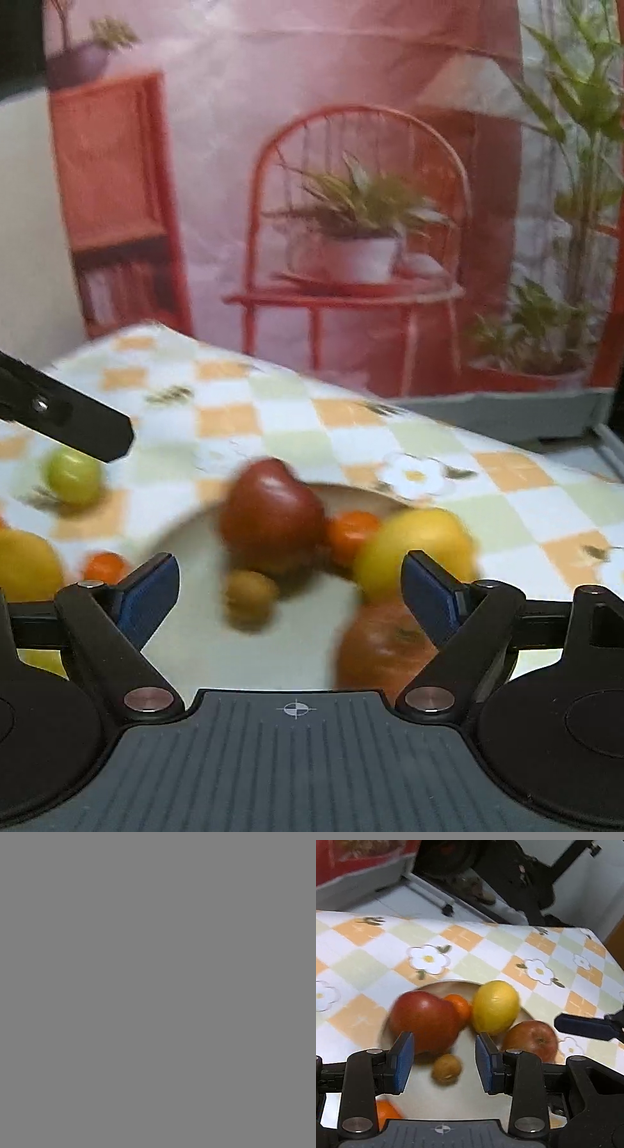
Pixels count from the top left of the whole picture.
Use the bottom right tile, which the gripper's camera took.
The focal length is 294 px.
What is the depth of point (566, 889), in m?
1.34
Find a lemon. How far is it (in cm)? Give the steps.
Pixel: (495, 1006)
Opposite edges: (495, 980), (495, 1034)
Span in the image = 1034 − 980 = 54 px
True span ≈ 5.8 cm
Distance = focal length × true span / span in the image = 294 × 5.8 / 54 = 31.6 cm
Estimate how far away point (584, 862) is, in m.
1.22
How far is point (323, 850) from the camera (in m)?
0.81
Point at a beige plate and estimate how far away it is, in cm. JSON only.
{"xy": [469, 1092], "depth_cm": 27.5}
